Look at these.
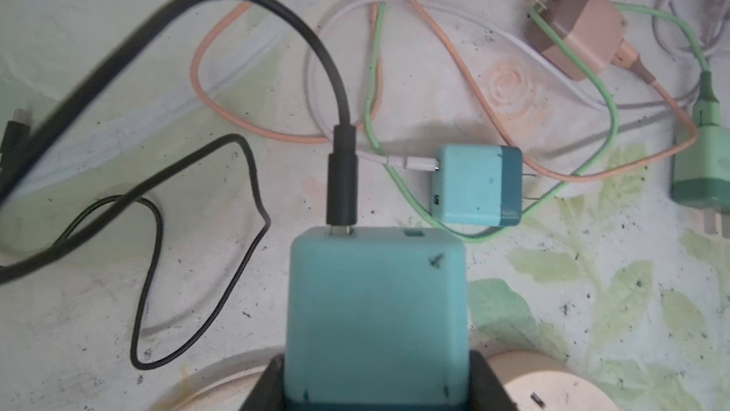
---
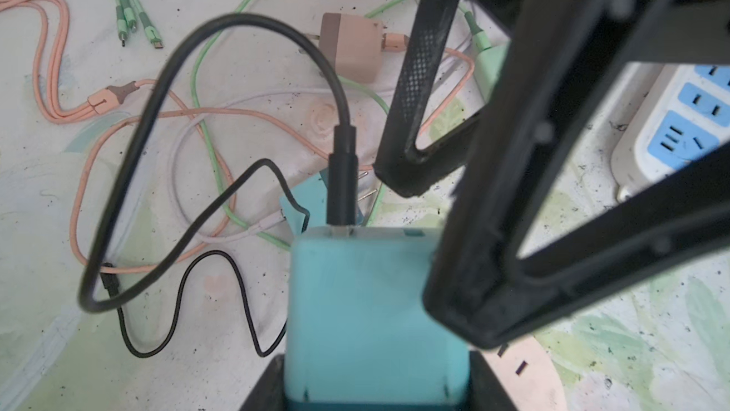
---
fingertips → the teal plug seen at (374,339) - 0.02 m
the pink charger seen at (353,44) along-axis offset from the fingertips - 0.22 m
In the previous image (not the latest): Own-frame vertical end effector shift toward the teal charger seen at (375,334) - up
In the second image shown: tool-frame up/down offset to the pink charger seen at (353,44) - up 0.04 m
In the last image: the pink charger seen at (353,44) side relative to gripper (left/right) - left
